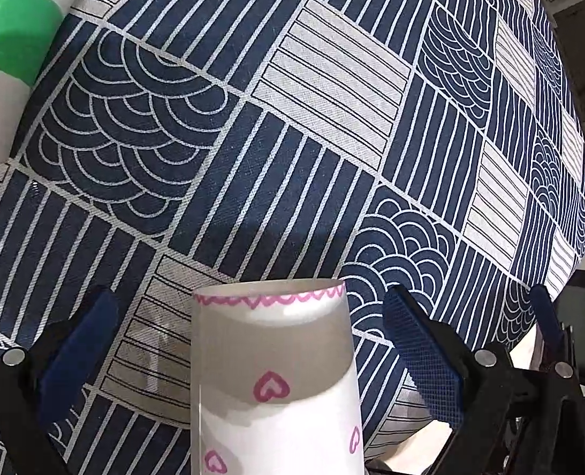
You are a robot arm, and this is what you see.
> Can you tell how far the heart-print cup at (x=280, y=408) is from the camera? Measure in cm.
8.5 centimetres
> Does the point at (x=385, y=334) fall at a range of less than 27 centimetres from the camera?
yes
> how much farther is the point at (x=307, y=193) compared to the point at (x=190, y=81)
Measure in cm.
2.3 centimetres
> Distance of the point at (x=134, y=462) from the lens? Measure in cm.
12.2 centimetres
> Is the gap between the camera and the point at (x=381, y=196) smaller than 8 centimetres?
no
